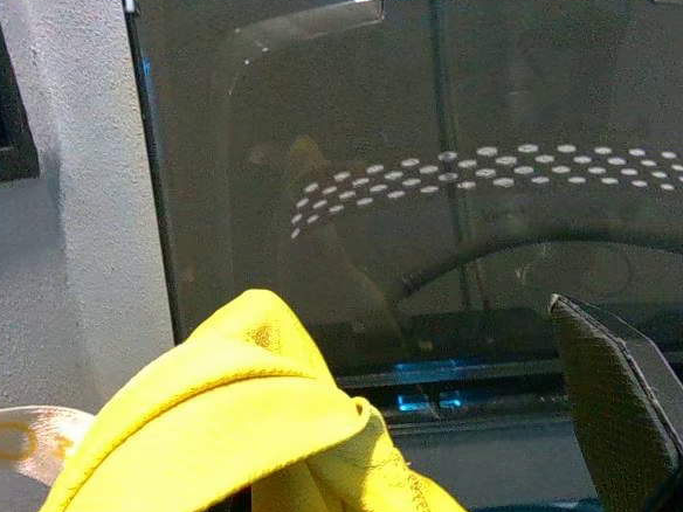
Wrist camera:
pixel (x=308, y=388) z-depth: 87 millimetres
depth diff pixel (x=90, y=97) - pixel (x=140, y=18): 79 millimetres
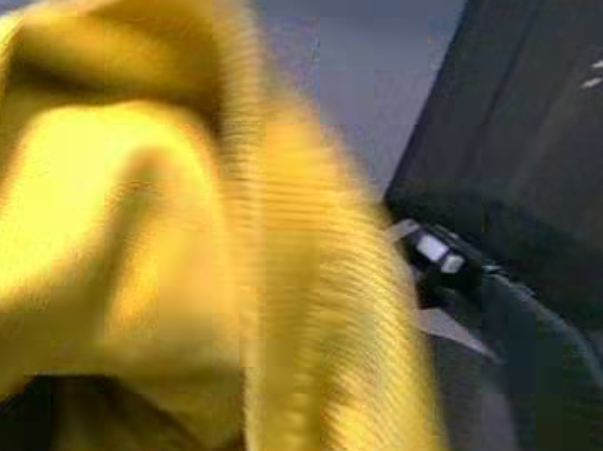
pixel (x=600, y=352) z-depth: 85 millimetres
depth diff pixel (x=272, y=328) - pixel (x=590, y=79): -278 millimetres
